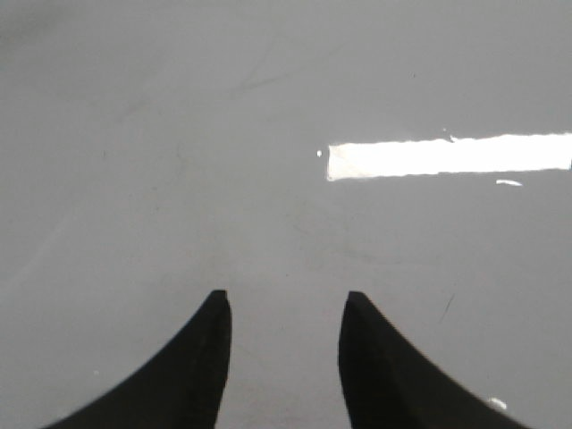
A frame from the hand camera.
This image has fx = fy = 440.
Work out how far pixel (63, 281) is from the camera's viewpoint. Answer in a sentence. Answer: Pixel (63, 281) sits 24.5 centimetres from the camera.
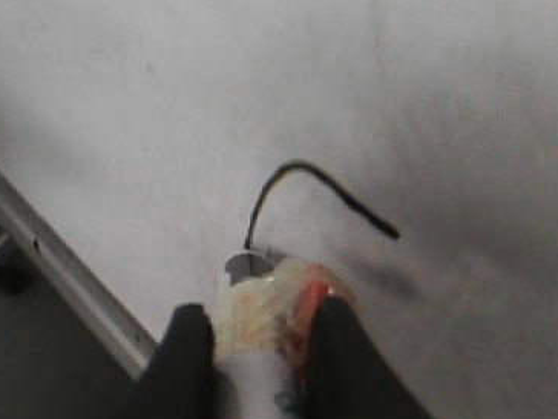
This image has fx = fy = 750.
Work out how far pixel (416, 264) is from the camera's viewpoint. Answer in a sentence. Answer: Pixel (416, 264) sits 18.5 centimetres from the camera.
